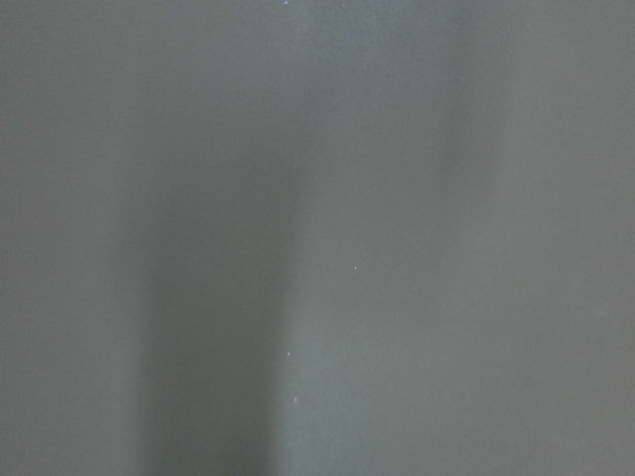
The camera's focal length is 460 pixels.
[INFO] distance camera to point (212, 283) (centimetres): 31.4
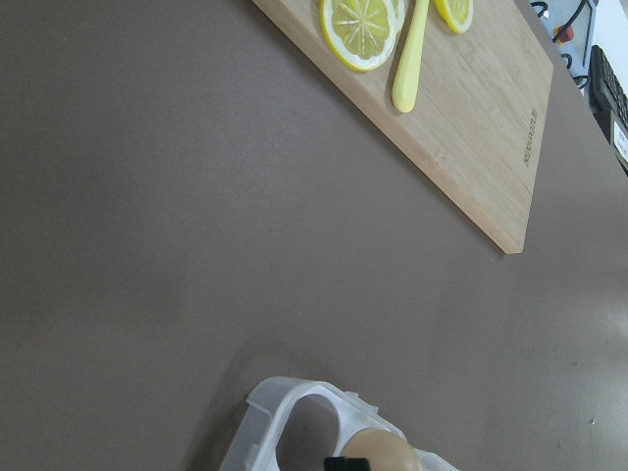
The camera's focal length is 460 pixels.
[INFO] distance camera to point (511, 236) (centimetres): 41.6
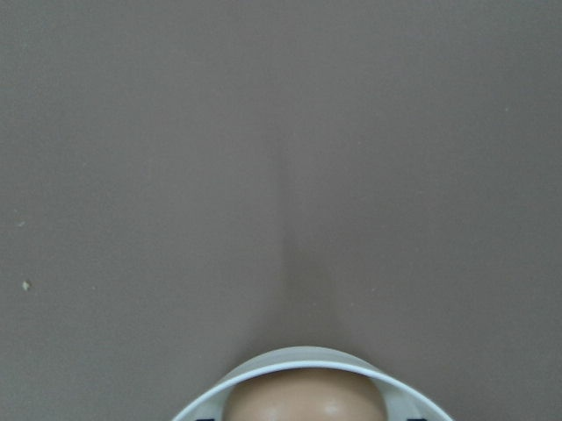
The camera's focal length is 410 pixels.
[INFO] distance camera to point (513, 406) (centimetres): 17.5
